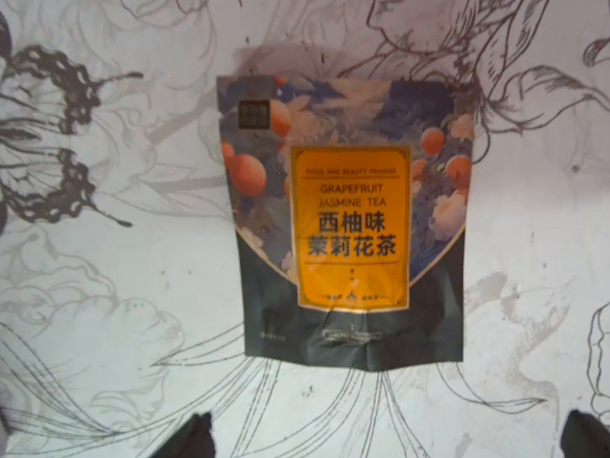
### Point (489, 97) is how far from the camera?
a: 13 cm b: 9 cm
a

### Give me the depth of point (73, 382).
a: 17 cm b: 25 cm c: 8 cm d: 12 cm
a

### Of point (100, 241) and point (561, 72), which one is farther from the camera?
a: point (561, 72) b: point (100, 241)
b

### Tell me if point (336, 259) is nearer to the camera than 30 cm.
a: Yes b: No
a

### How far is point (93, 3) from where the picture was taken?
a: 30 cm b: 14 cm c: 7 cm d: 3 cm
b

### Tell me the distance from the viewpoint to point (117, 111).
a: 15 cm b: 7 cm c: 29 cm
a

